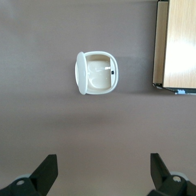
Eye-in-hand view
Operator: To pick up the trash can seen at (98, 72), how wide is it across (centimetres)?
Robot: 13.4 centimeters
Operator: Which is the far one, the lid seen at (80, 72) or the trash can seen at (98, 72)?
Robot: The trash can, I'd say.
Operator: Distance, the lid seen at (80, 72) to the trash can seen at (98, 72) (centimetres)?
Robot: 14.4 centimeters
